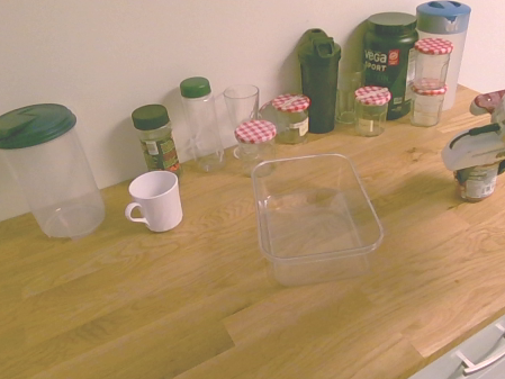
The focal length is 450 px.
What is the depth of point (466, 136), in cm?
64.3
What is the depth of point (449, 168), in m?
0.701
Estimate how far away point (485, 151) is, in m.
0.677
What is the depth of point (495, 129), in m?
0.641
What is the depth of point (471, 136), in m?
0.642
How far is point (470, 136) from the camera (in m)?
0.641
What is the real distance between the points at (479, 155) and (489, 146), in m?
0.027
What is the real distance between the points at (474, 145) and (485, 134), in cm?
2.4
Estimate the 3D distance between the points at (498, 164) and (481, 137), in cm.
17.9
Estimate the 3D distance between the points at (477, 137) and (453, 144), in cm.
3.4
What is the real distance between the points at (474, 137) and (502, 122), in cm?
4.3
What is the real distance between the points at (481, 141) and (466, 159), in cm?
4.0
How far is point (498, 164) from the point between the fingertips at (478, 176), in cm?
3.9
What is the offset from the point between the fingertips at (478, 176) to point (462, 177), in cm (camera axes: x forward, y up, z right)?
-4.0, -0.4, -4.4
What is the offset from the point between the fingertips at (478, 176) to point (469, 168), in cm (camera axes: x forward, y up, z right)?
-7.8, 1.0, -4.7
